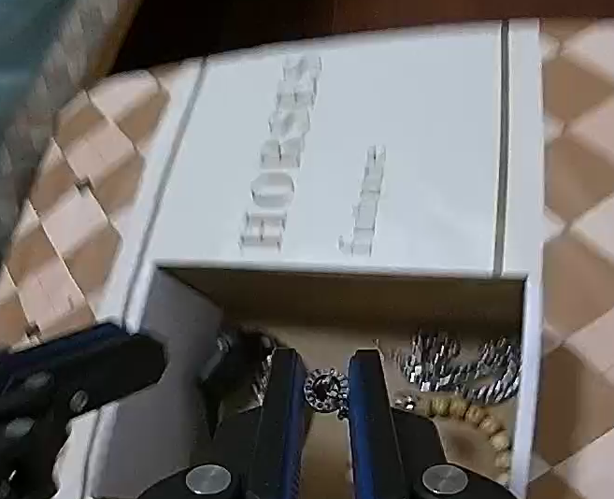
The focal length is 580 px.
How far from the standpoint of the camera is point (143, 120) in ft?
1.404

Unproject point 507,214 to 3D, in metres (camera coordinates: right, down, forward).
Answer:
(0.104, -0.018, 0.287)

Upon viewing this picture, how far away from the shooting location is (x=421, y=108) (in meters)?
0.332

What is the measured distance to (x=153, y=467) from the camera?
267 mm

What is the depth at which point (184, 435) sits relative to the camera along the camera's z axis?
291mm

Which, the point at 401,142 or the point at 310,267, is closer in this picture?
the point at 310,267

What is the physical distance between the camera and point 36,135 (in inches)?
20.99

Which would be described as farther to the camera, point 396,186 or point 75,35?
point 75,35

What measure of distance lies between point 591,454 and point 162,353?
188 mm

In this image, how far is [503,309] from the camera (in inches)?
9.22

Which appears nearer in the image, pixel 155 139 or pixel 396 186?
pixel 396 186

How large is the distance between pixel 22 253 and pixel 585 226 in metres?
0.401

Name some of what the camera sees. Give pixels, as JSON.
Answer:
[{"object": "thin silver necklace", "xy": [325, 388]}]

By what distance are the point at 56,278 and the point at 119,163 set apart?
98 mm

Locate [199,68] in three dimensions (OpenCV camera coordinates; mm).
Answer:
(-84, -139, 427)

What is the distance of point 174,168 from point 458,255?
20.8 centimetres

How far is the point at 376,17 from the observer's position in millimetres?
1006

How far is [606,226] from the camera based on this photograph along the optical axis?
0.262m
